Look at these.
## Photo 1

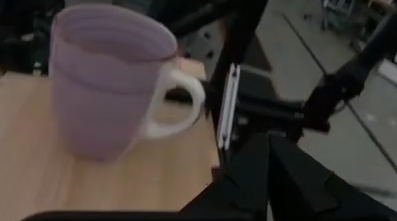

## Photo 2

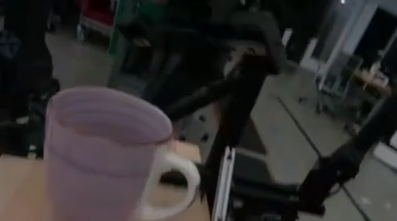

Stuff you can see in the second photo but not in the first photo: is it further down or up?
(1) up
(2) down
1
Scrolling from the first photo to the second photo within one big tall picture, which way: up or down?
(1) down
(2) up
2
